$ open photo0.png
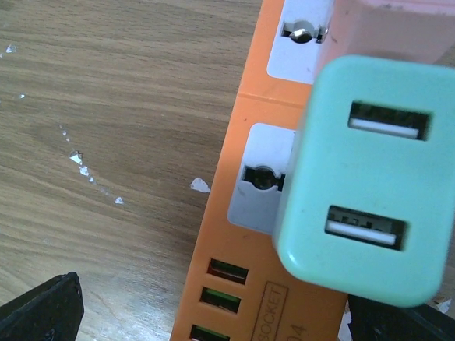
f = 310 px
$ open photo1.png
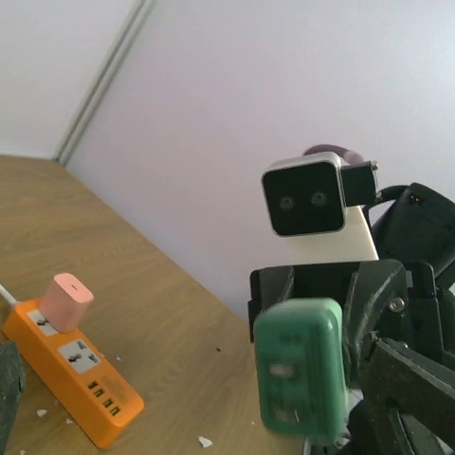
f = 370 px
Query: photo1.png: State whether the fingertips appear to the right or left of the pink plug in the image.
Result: Right
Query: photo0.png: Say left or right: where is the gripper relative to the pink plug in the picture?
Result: Left
